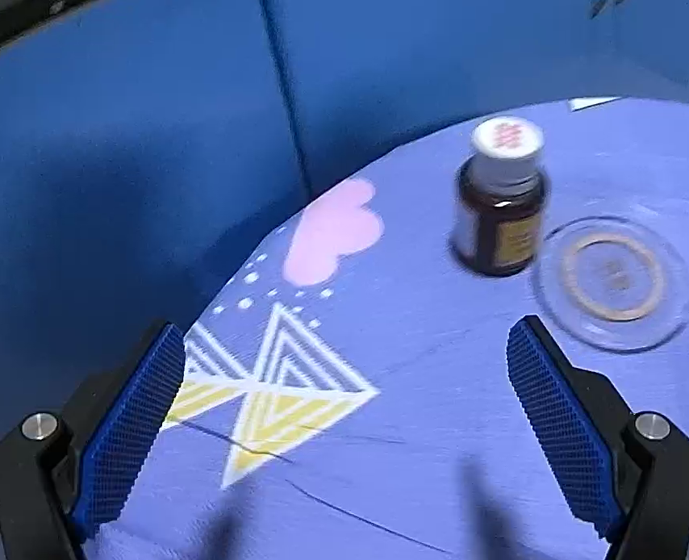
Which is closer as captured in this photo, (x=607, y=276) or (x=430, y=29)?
(x=607, y=276)

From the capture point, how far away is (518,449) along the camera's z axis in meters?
0.186

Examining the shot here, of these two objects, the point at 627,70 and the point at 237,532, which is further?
the point at 627,70

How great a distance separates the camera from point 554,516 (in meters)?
0.165

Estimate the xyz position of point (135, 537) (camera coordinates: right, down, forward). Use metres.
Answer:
(-0.084, 0.109, 0.172)

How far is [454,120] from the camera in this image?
15.90 inches

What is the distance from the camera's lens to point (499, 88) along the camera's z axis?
0.406 meters

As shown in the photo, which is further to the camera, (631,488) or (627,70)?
(627,70)

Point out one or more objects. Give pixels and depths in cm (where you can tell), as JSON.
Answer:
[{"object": "clear glass saucer", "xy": [614, 283]}, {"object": "small brown bottle", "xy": [499, 200], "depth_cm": 21.0}, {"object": "blue cloth", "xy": [387, 506], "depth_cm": 18.0}]

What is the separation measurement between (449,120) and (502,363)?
0.255 metres

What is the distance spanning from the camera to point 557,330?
0.217 m

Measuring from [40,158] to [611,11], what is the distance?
553 millimetres

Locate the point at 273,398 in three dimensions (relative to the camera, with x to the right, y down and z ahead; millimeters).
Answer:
(-31, 53, 215)

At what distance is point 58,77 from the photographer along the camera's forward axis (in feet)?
0.713

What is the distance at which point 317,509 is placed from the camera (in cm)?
18.1

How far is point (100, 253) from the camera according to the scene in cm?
30.2

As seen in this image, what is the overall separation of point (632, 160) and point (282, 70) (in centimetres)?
23.8

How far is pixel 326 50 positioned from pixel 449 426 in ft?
0.784
